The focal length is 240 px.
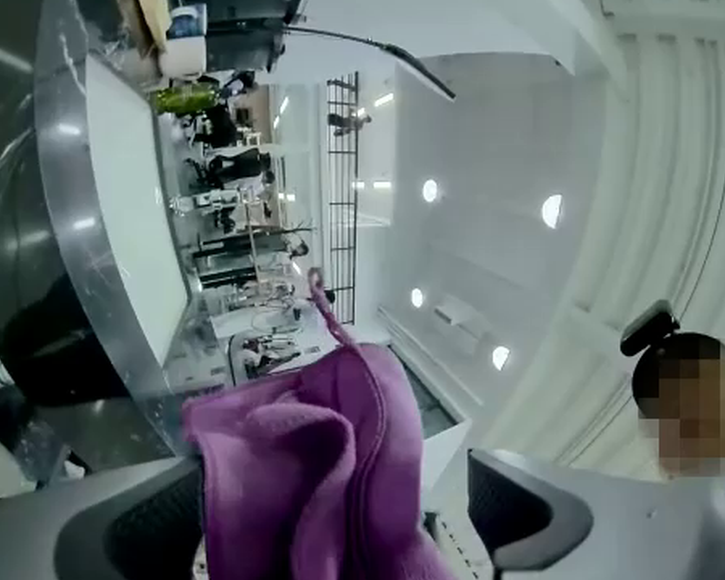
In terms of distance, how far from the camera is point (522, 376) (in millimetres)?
1577

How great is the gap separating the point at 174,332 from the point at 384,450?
432 millimetres

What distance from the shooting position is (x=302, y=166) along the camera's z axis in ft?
17.541

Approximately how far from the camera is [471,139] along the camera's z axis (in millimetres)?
4892

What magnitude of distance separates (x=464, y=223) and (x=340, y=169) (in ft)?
10.332

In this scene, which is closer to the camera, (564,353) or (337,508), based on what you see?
(337,508)

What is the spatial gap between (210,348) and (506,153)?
18.999 ft

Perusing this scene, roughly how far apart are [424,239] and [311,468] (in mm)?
7106

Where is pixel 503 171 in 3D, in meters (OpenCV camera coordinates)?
(2.814, -2.458, 4.556)

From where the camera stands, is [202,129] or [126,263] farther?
[202,129]

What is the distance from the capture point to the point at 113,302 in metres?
0.181

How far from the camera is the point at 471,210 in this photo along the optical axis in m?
5.400

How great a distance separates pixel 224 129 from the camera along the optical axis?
9.802ft

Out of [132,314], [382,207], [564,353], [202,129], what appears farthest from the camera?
[382,207]

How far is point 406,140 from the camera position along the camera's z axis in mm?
5817

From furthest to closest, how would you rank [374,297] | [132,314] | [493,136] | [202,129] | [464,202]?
1. [374,297]
2. [464,202]
3. [493,136]
4. [202,129]
5. [132,314]

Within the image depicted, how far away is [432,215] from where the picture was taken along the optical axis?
637.3cm

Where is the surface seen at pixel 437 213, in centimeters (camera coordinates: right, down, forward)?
(190.0, -197.9, 621.7)

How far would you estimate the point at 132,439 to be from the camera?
0.175 m

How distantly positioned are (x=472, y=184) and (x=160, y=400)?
20.309 ft

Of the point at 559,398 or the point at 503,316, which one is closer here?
the point at 559,398

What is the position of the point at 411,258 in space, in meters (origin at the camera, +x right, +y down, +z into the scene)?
(1.411, -0.921, 7.124)

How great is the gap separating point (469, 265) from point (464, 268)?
15.5 centimetres
